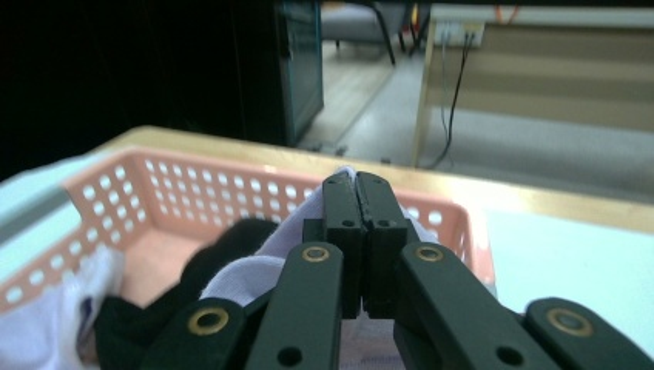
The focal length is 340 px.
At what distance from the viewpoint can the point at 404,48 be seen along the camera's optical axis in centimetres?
345.0

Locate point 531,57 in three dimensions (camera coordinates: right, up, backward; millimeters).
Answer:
(764, 473, -1240)

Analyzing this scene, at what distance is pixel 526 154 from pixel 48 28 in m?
2.110

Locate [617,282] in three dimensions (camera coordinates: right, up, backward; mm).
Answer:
(226, -76, -258)

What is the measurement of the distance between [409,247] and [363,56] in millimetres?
3776

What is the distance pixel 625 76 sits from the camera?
118.9cm

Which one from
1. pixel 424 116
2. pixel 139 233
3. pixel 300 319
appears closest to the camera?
pixel 300 319

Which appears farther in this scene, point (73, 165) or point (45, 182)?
point (73, 165)

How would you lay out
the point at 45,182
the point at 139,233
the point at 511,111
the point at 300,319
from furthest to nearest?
the point at 511,111, the point at 45,182, the point at 139,233, the point at 300,319

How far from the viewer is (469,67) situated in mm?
1323

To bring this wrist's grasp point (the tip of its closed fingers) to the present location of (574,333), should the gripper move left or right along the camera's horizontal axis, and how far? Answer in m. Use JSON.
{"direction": "right", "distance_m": 0.029}

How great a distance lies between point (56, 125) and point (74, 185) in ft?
3.858

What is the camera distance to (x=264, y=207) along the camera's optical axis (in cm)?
27.0

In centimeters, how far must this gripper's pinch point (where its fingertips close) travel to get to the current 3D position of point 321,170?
31.3

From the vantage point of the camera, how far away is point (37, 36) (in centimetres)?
104.0

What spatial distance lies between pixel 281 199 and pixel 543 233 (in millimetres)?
241

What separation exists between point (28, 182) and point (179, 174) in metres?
0.263

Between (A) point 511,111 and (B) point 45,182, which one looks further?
(A) point 511,111

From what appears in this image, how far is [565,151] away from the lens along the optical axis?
1785mm

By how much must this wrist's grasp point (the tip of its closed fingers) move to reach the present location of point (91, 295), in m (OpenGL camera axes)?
(-0.145, -0.058, -0.081)

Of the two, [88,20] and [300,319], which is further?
[88,20]

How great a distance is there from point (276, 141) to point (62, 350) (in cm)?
149.0

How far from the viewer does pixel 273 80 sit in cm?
149.6

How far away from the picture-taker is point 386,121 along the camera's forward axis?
2158 mm

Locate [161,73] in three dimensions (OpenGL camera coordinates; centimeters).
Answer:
(-69.1, 46.7, -139.5)

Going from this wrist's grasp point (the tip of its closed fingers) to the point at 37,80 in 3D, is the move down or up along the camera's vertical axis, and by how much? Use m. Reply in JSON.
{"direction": "up", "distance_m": 0.338}

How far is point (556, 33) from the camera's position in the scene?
117.6 centimetres
